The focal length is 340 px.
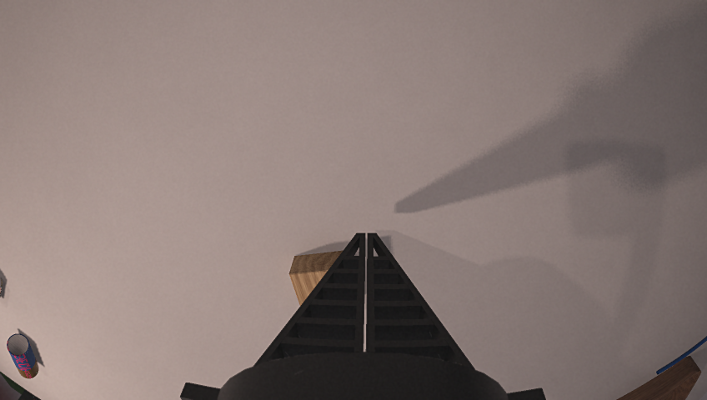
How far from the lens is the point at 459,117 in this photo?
14.2 cm

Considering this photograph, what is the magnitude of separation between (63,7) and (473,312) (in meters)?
0.30

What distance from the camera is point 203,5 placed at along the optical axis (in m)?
0.12

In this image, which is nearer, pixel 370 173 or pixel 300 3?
pixel 300 3

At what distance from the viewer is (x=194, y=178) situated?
15.9cm

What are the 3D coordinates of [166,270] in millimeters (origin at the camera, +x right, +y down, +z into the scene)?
(-115, 43, 185)

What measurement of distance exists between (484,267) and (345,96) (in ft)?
0.38

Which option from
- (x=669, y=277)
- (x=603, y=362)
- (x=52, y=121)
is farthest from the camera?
(x=603, y=362)

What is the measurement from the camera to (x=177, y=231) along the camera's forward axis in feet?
0.57

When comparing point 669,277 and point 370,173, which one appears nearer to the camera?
point 370,173

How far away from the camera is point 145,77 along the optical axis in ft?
0.45

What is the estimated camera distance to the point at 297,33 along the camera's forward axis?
129 millimetres

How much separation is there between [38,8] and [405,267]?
26.4 centimetres

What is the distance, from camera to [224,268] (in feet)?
0.60

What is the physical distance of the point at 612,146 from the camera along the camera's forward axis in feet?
0.47

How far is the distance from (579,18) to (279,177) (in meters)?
0.16

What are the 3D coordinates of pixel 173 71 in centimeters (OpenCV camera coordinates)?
(-8.3, -6.0, 13.5)

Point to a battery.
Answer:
(22, 355)
